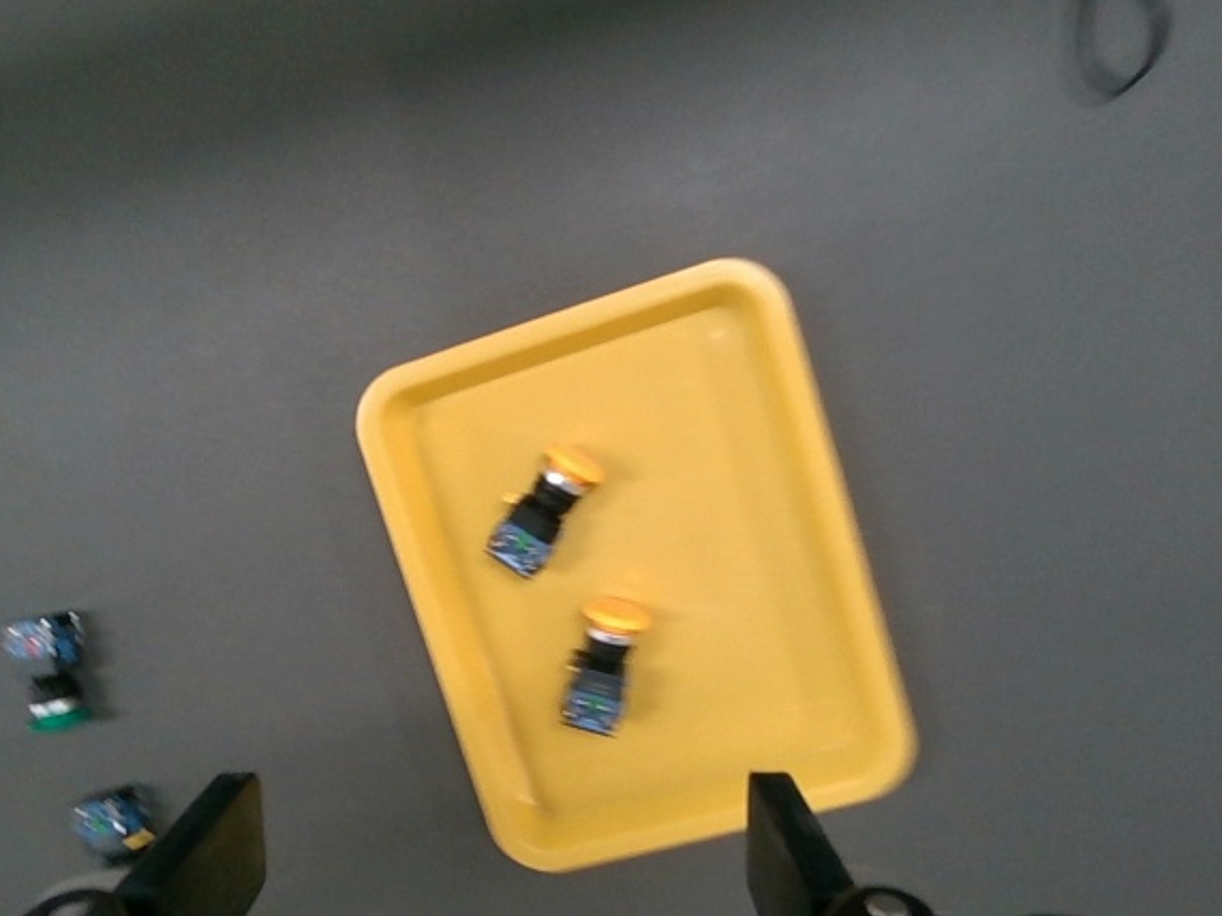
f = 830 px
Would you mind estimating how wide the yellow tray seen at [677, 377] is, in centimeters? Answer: 26.5 cm
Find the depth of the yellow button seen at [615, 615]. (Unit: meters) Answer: Close to 0.520 m.
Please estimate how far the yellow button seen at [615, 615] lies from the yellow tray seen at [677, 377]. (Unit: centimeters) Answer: ~15.2 cm
